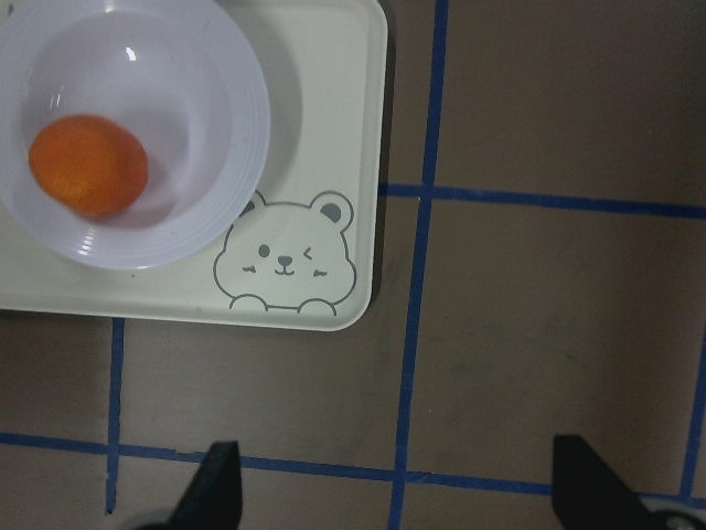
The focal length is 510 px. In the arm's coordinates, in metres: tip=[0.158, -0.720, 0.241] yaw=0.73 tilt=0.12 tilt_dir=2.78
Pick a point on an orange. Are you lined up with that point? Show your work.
Orange: at (86, 160)
Where the gripper would land: (388, 333)
Error right in the image: about -0.206 m
Error up in the image: about 0.132 m
Image right, in the arm's axes = (cos(yaw), sin(yaw)) = (cos(0.73), sin(0.73)) = (0.745, 0.667)
Image up, in the arm's axes = (-sin(yaw), cos(yaw)) = (-0.667, 0.745)
Move = error right * image right + error up * image up = -0.206 * (0.745, 0.667) + 0.132 * (-0.667, 0.745) = (-0.242, -0.039) m
Goal = tip + move = (0.158, -0.720) + (-0.242, -0.039) = (-0.084, -0.759) m
Length of the move = sqrt((-0.242)^2 + (-0.039)^2) = 0.245 m
Lined up (within 0.02 m)? 0.245 >= 0.02, so no
